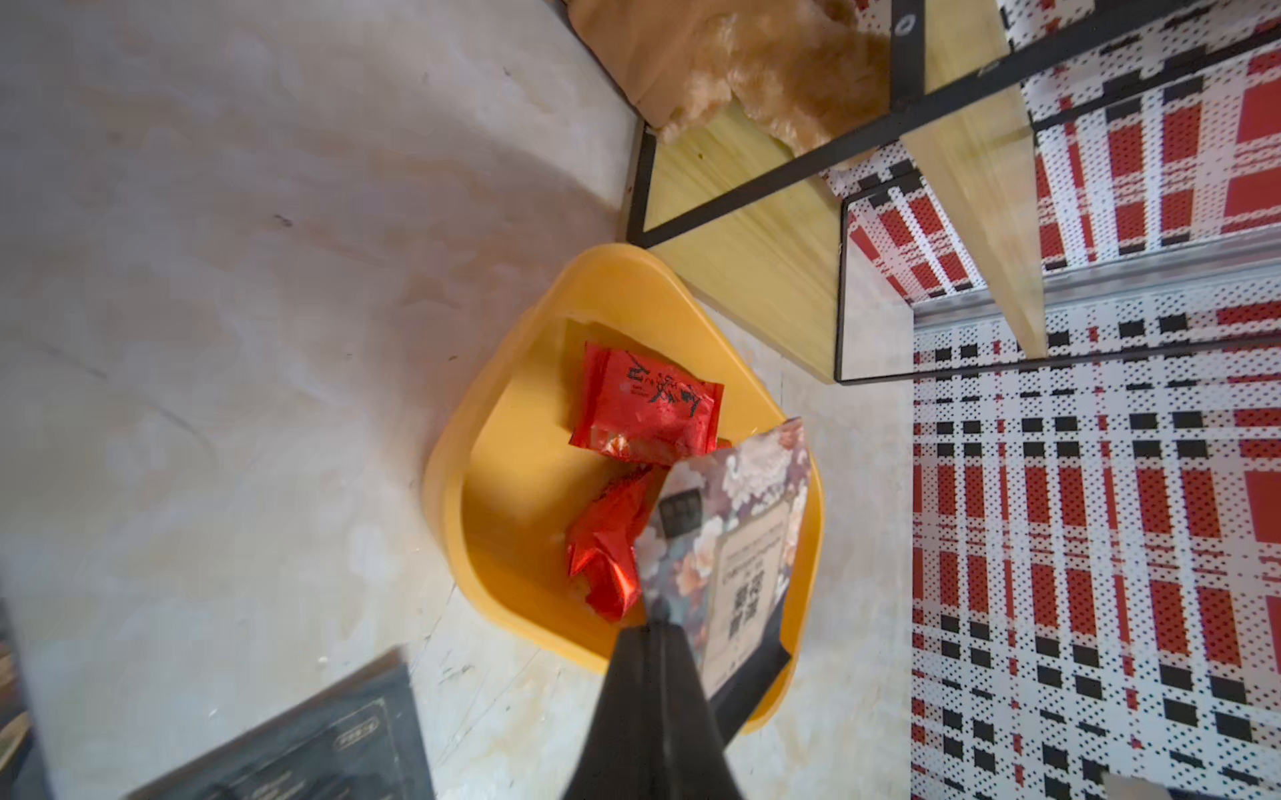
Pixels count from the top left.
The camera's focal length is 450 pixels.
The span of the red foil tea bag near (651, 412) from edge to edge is 0.055 m.
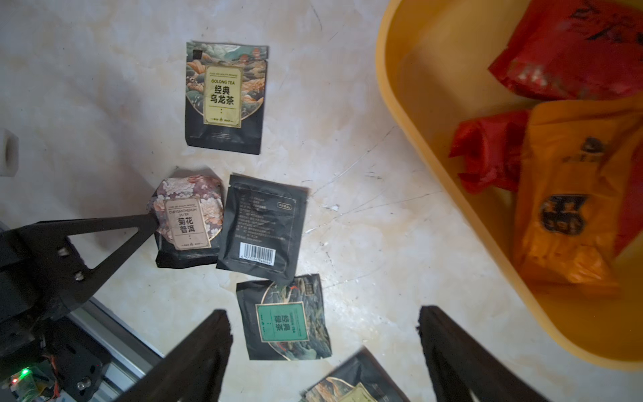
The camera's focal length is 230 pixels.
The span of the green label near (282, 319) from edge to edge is 0.050 m.
